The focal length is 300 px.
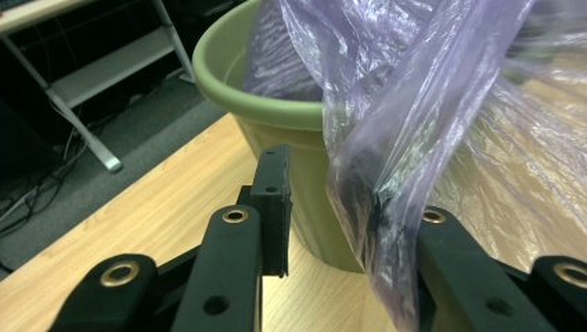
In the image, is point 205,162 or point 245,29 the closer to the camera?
point 245,29

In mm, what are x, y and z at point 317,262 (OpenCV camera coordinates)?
(23, 92, 287)

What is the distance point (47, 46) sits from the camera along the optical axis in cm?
152.5

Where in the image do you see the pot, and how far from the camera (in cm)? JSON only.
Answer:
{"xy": [229, 76], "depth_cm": 23.5}

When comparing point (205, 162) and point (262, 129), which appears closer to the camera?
point (262, 129)

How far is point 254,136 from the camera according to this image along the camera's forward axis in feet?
0.58

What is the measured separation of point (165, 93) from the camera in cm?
203.2

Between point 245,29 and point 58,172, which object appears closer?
point 245,29

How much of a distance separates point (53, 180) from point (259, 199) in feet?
6.41

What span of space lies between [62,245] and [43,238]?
4.083 feet

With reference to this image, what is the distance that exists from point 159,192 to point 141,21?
1.84 meters

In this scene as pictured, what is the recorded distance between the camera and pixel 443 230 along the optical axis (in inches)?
2.64

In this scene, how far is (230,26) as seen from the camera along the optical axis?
0.24 metres

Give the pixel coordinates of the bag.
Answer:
(416, 89)

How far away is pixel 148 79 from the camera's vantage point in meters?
2.08

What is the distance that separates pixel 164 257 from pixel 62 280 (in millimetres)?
119

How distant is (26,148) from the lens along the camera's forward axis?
135.0 cm

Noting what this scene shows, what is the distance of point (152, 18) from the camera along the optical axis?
6.081ft

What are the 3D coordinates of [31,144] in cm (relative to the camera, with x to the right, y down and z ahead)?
(-118.3, -9.8, 134.3)
